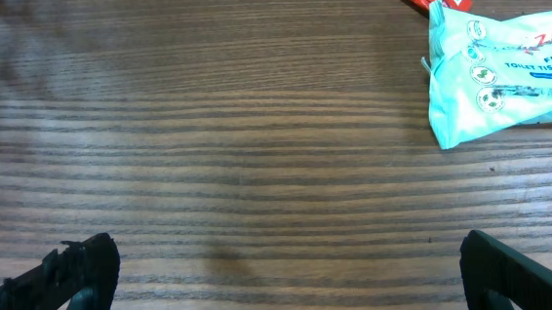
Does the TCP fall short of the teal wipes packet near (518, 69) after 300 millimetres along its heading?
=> no
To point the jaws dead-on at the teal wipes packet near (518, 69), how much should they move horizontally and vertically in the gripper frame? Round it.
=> 0.12 metres right, 0.03 metres up
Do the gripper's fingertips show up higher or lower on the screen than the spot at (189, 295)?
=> higher
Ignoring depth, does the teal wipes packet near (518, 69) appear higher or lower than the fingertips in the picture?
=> higher
